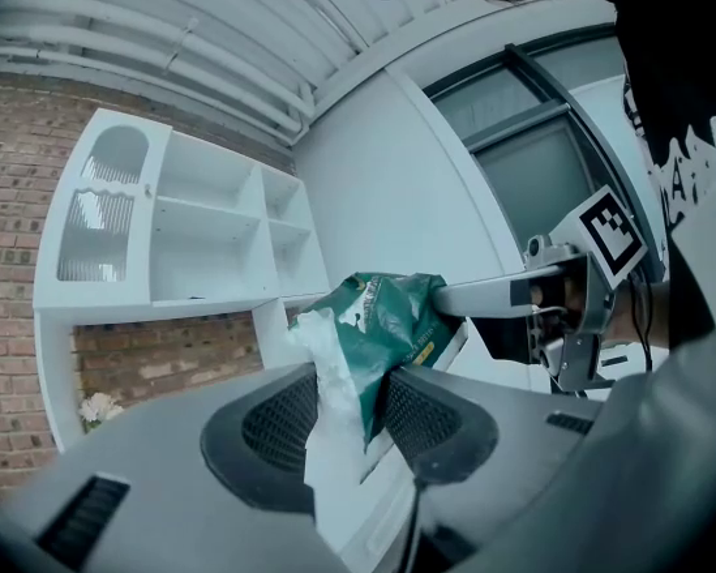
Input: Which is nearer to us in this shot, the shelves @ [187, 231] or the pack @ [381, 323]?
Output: I'd say the pack.
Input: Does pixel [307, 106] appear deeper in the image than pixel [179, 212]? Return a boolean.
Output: True
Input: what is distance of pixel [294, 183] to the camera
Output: It's about 95.1 centimeters away.
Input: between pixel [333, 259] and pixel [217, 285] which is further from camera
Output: Pixel [333, 259] is more distant.
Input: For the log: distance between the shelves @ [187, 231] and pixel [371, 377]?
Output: I get 84.1 centimeters.
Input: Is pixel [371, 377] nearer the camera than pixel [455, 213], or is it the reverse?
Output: Going with pixel [371, 377].
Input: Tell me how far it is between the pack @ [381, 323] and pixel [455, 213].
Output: ~97.3 centimeters
